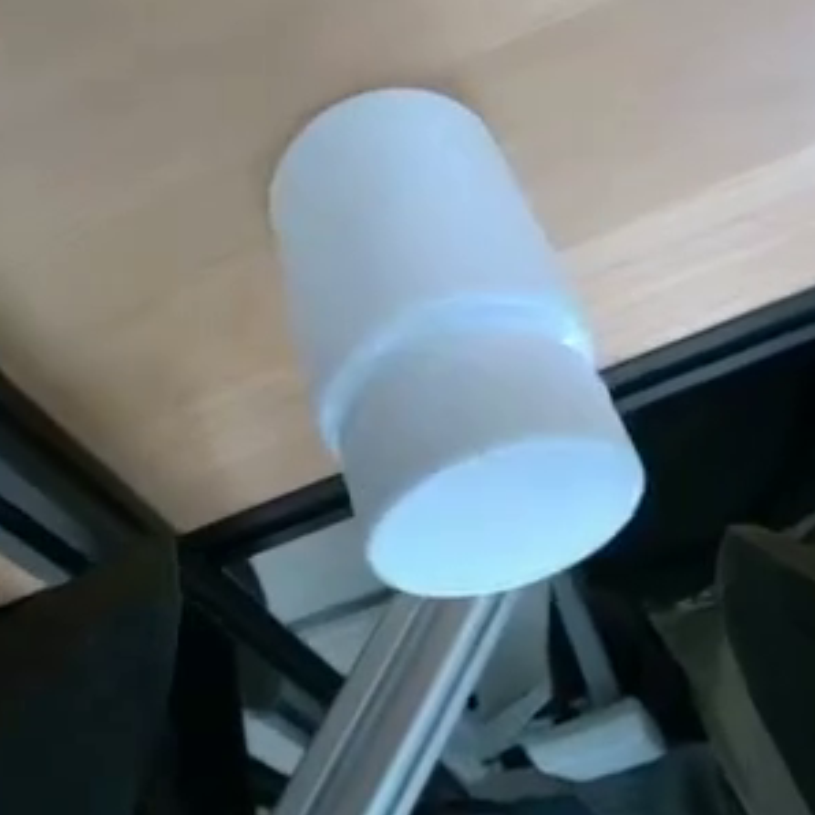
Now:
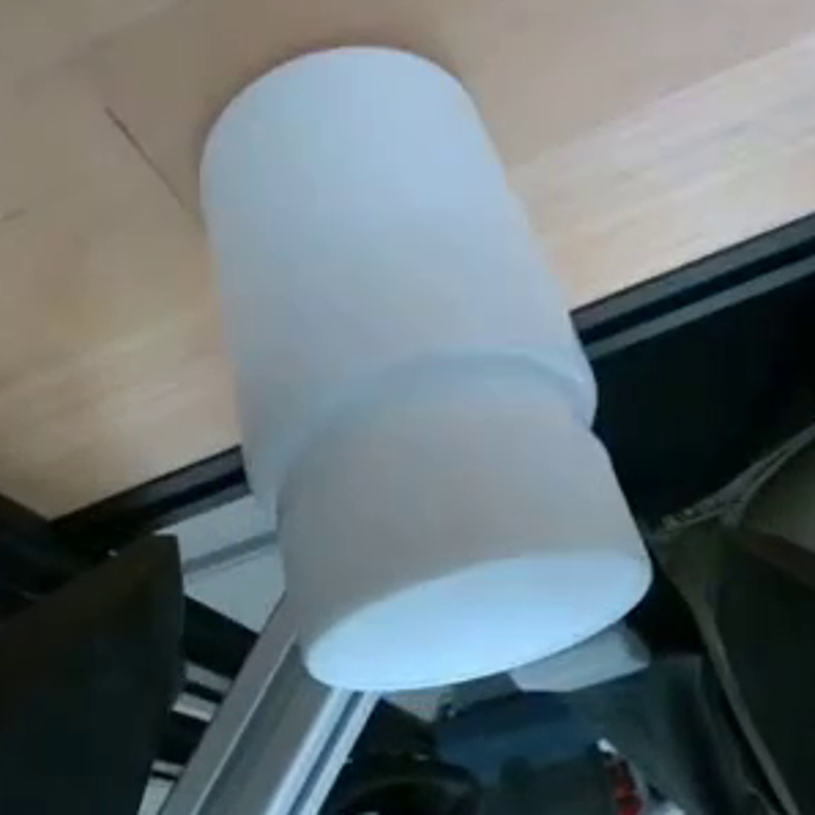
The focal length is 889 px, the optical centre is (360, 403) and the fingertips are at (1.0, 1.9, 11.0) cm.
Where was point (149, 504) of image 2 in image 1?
[255, 527]
